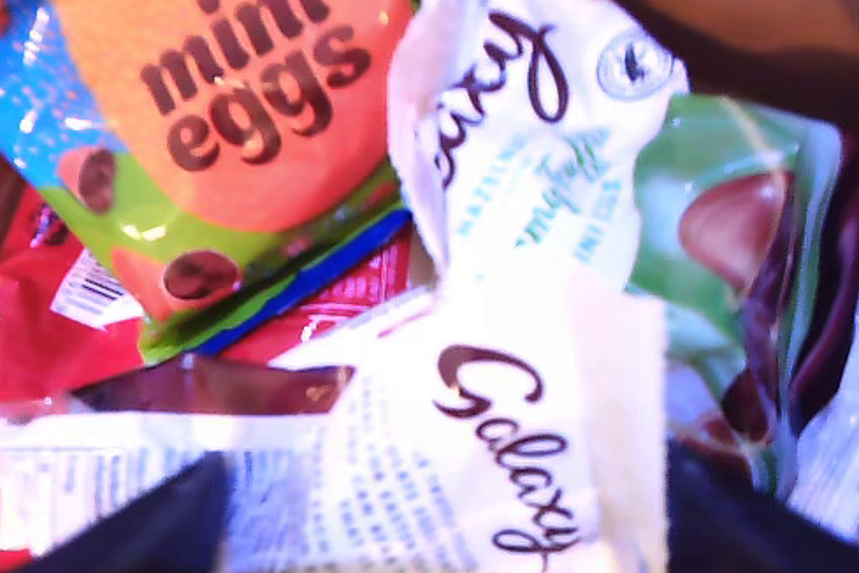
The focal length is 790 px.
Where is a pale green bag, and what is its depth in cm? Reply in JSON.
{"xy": [735, 255], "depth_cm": 12.4}
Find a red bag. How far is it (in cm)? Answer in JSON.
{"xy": [34, 308], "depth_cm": 18.0}
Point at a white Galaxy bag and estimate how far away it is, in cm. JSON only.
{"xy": [436, 519], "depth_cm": 10.2}
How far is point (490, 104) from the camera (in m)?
0.137
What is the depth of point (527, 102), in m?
0.137
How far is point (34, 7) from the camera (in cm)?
14.6
